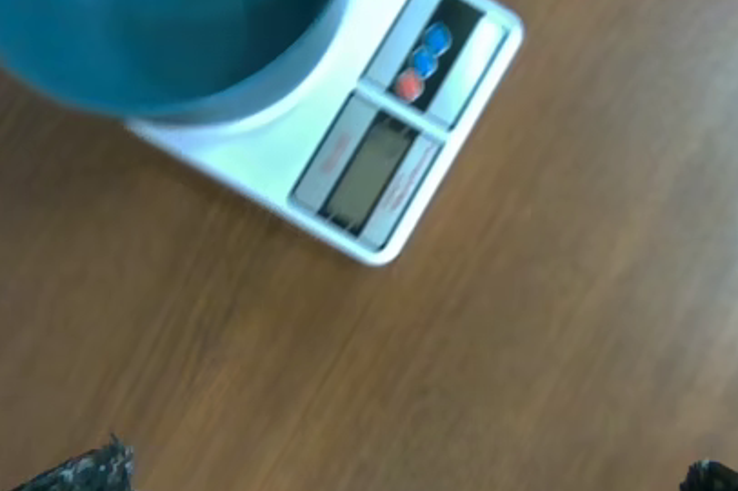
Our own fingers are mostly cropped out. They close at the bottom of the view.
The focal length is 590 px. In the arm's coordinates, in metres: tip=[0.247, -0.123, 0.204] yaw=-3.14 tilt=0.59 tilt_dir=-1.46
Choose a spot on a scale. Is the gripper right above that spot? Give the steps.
Scale: at (339, 159)
Going straight down, the gripper lands at: (441, 396)
Error right in the picture ≈ -0.054 m
Error up in the picture ≈ 0.120 m
Picture right, in the arm's axes = (cos(yaw), sin(yaw)) = (cos(-3.14), sin(-3.14)) = (-1.000, -0.002)
Picture up, in the arm's axes = (-sin(yaw), cos(yaw)) = (0.002, -1.000)
Move = error right · picture right + error up · picture up = -0.054 · (-1.000, -0.002) + 0.120 · (0.002, -1.000) = (0.054, -0.120) m
Target = tip + move = (0.247, -0.123) + (0.054, -0.120) = (0.301, -0.243) m
Length of the move = √(0.054² + (-0.120)²) = 0.132 m
Lined up (within 0.02 m)? 0.132 ≥ 0.02, so no
